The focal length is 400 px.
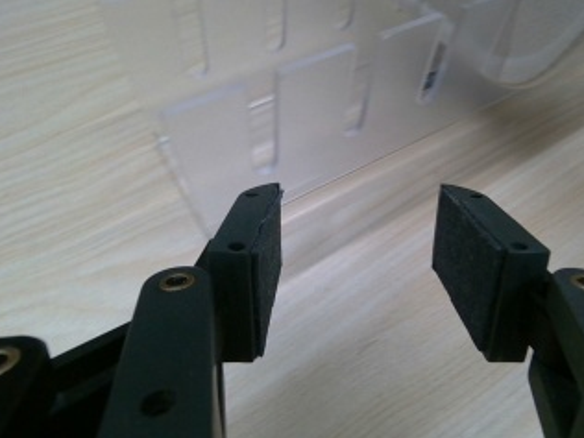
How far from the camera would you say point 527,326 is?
0.246 feet

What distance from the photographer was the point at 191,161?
0.13 m

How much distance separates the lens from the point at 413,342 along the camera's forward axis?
0.14 metres

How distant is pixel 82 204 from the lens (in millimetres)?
180

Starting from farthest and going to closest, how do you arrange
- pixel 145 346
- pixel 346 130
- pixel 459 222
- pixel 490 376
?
1. pixel 346 130
2. pixel 490 376
3. pixel 459 222
4. pixel 145 346

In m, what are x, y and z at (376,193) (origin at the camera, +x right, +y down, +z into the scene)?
(0.038, -0.012, 0.177)

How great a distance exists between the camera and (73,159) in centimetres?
19.4

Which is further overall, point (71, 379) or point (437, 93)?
point (437, 93)

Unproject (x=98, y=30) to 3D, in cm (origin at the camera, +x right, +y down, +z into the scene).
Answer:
(-11.5, -11.3, 25.2)

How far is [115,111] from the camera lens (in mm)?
212

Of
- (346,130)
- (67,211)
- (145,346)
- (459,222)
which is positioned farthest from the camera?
(67,211)

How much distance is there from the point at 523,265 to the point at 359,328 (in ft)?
0.26

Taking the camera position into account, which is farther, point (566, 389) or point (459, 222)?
point (459, 222)

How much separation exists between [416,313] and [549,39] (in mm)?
113

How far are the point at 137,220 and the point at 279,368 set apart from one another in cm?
8.6

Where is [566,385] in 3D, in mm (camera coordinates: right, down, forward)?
(47, 29, 64)

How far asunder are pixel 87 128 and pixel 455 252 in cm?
18.5

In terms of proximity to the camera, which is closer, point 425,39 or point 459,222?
point 459,222

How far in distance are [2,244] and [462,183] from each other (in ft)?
0.64

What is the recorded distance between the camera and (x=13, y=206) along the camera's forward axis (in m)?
0.18

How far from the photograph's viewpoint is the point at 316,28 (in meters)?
0.20

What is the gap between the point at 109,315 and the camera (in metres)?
0.15

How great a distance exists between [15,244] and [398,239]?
0.505 ft
